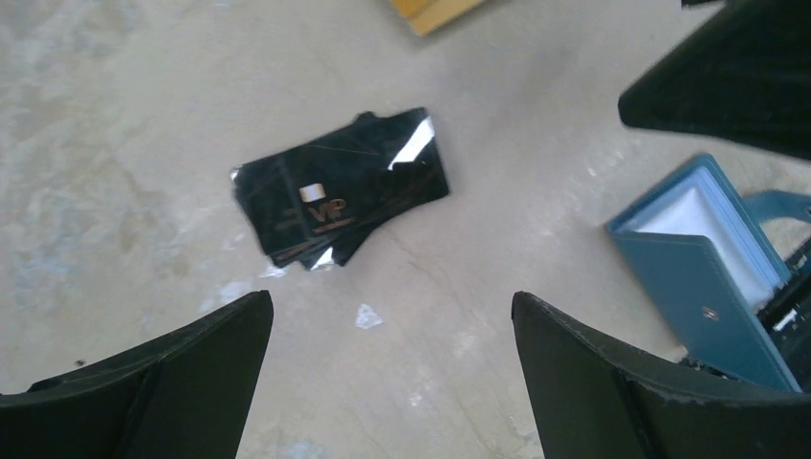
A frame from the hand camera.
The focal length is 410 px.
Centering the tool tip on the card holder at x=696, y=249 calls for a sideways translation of 5.6 inches to the right.
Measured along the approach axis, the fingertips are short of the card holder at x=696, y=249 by 1.6 inches.
